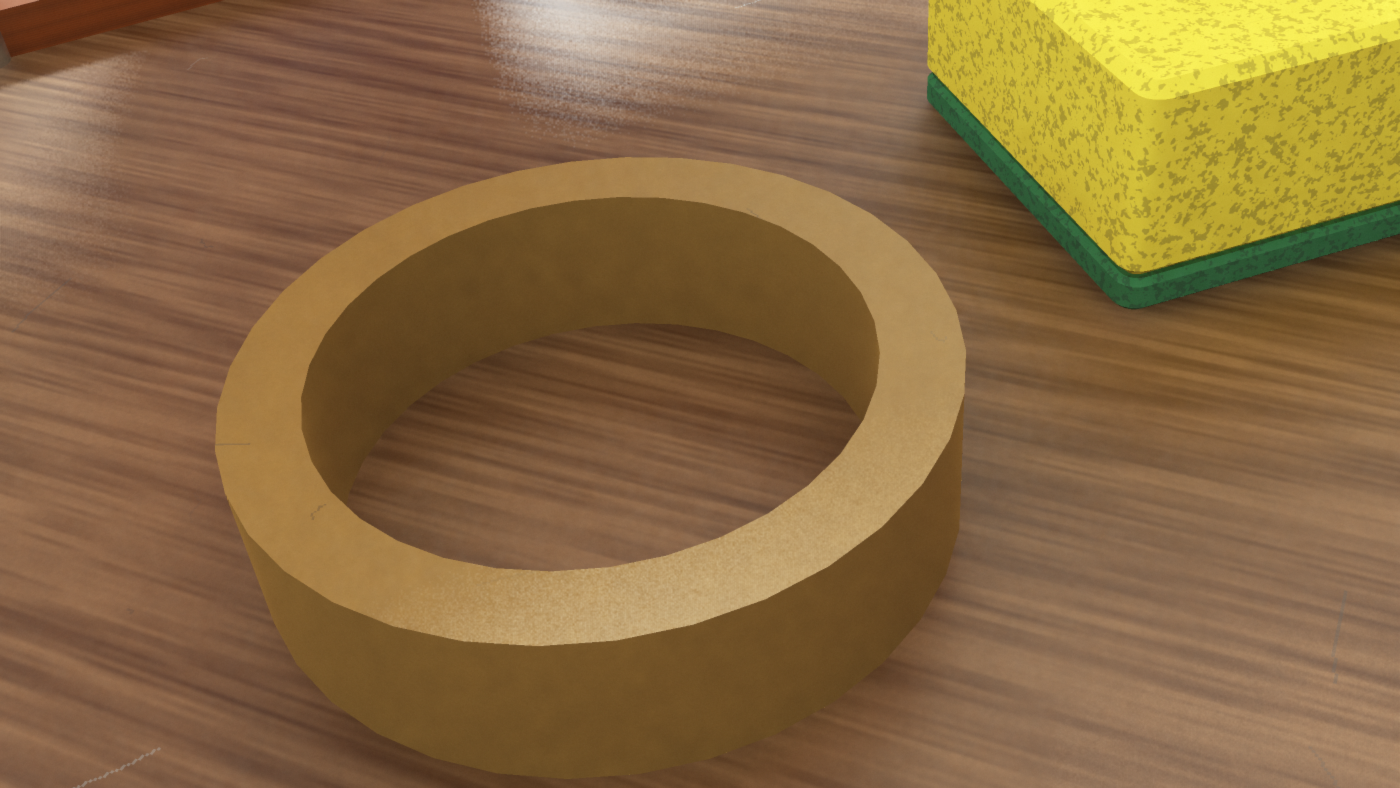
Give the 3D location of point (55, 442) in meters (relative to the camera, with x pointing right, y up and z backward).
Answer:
(-0.098, -0.007, -0.244)

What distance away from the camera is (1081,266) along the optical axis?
25.5 cm

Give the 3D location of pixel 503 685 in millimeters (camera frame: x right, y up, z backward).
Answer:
(-22, -33, -179)

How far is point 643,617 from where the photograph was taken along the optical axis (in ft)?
0.577

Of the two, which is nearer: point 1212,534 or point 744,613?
point 744,613

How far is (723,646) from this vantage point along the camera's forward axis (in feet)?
0.586

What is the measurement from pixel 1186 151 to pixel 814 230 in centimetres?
5.5

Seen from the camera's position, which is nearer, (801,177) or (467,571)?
(467,571)

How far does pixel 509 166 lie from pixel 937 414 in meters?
0.124

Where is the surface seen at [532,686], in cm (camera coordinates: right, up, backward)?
(-1.9, -3.3, -17.9)

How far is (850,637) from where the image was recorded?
0.190 metres

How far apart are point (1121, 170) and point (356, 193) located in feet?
0.447

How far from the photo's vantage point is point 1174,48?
0.751ft

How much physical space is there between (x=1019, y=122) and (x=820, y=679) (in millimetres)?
113

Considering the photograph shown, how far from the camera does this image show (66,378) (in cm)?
25.6

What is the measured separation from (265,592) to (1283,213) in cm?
15.9

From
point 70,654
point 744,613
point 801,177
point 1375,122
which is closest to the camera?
point 744,613

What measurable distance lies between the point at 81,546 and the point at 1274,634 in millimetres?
161

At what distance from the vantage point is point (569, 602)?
0.178 meters

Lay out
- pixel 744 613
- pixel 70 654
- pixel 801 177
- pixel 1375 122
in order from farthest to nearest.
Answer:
1. pixel 801 177
2. pixel 1375 122
3. pixel 70 654
4. pixel 744 613

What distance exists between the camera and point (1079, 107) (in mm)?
241

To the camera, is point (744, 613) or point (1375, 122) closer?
point (744, 613)

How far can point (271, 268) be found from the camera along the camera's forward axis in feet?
0.902
